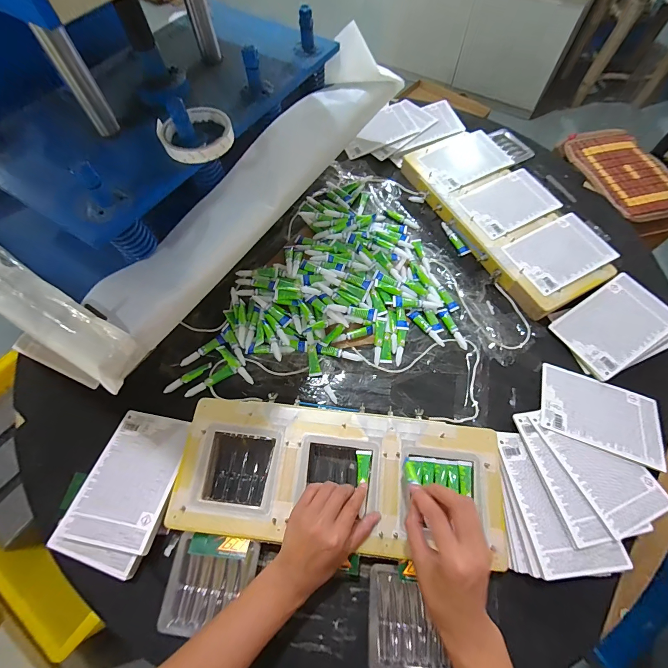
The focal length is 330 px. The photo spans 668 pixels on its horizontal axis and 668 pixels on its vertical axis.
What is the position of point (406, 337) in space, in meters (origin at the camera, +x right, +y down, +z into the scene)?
(0.123, 0.006, 0.566)

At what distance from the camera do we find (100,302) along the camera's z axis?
1.313 feet

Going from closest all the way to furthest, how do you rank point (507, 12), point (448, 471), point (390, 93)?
point (448, 471)
point (390, 93)
point (507, 12)

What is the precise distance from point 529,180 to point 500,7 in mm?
1789

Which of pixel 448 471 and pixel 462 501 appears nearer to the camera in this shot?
pixel 462 501

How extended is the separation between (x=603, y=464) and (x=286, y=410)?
0.446 meters

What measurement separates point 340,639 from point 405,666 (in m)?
0.078

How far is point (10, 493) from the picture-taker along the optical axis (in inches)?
26.34

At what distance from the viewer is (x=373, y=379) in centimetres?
53.5

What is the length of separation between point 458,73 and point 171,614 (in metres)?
2.653

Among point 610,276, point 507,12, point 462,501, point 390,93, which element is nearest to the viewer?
point 462,501

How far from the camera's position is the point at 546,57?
1.771 m

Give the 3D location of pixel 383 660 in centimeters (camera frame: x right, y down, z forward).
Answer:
(5.7, 37.6, 38.5)

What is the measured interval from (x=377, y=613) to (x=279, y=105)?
705mm

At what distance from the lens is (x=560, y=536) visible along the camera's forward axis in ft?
1.358

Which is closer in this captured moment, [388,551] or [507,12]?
[388,551]

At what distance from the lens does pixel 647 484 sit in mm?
452

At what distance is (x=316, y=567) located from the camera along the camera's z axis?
358 mm

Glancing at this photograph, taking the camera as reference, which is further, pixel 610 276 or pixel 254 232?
pixel 610 276

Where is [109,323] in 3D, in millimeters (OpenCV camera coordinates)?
(-263, -12, 391)

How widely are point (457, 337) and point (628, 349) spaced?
26.2 centimetres

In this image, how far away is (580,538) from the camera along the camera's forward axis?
0.409 meters

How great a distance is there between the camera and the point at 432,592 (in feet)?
0.984
